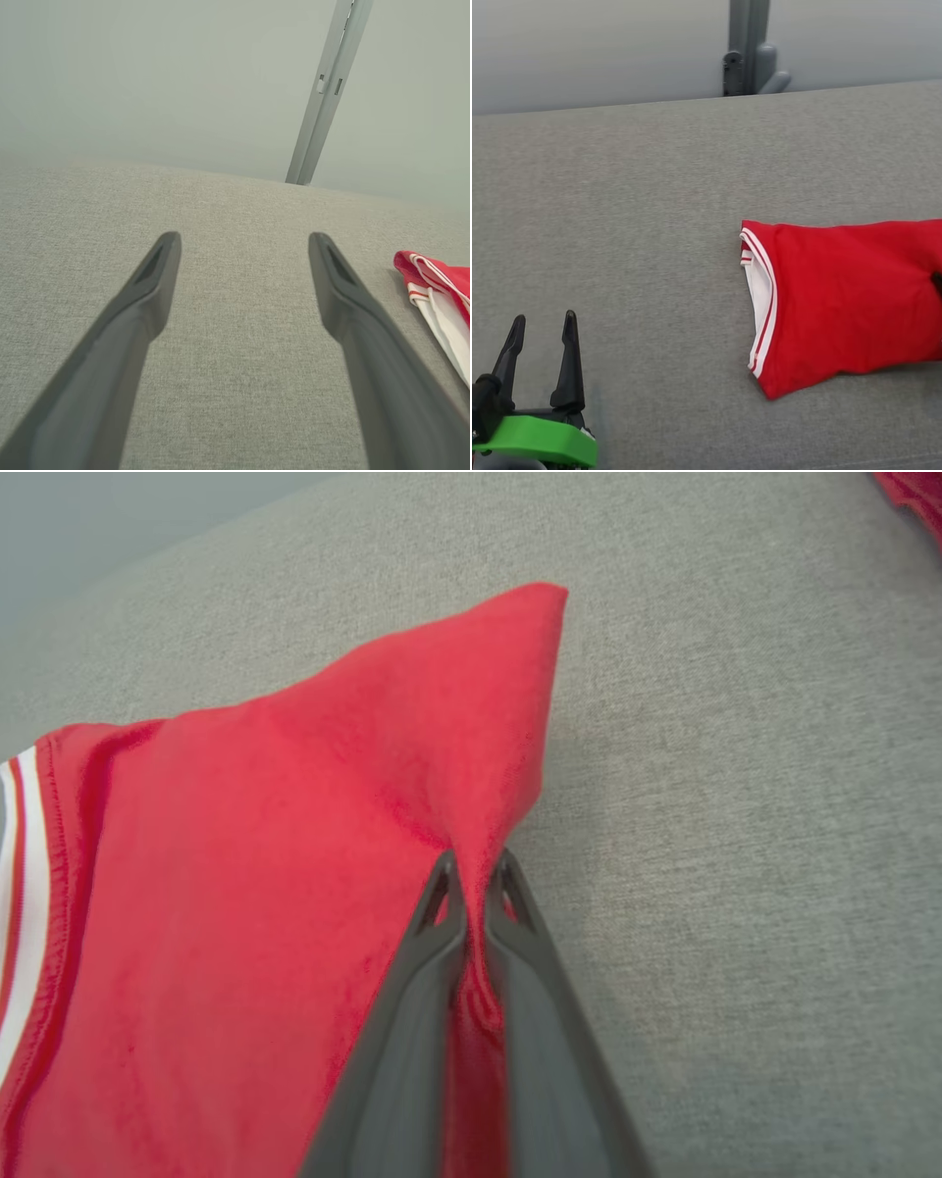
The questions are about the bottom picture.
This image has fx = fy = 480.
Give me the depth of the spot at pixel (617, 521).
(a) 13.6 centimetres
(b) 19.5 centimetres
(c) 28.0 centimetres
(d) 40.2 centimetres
(b)
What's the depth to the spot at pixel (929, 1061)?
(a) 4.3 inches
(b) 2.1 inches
(a)
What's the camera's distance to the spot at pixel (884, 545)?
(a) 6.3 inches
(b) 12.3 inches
(a)
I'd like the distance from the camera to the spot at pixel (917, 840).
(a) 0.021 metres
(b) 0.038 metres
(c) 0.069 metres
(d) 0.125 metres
(d)
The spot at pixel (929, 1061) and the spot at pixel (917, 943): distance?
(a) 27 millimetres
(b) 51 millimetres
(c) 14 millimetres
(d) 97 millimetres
(a)
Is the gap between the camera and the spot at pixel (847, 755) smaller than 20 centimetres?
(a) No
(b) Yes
(b)
